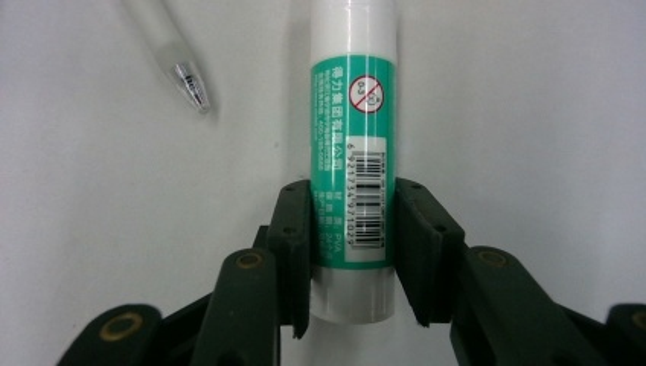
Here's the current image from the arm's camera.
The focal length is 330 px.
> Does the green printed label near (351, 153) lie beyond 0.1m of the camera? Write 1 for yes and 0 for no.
0
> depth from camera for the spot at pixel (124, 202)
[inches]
4.5
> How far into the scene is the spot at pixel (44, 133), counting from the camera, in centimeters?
11.8
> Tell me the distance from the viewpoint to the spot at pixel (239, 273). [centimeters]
6.1
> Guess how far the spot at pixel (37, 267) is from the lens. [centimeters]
11.5
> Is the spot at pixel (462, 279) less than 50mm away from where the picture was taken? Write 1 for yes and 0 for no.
0
